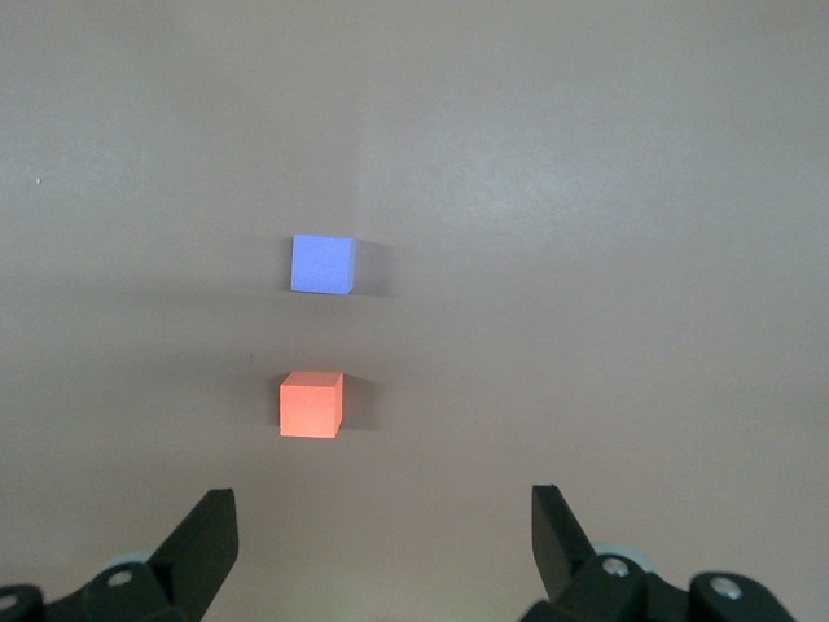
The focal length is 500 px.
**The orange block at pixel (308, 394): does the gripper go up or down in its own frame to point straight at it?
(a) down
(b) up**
a

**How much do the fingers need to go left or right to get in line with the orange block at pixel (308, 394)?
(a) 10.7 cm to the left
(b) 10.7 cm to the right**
a

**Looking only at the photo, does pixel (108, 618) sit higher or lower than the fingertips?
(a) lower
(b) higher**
a

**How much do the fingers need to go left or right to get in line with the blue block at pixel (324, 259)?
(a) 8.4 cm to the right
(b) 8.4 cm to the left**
b

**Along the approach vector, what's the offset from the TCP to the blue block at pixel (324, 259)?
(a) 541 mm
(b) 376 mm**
b

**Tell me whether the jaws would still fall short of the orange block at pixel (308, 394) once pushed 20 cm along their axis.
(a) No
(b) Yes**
b

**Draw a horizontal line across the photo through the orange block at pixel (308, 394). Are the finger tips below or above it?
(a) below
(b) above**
a

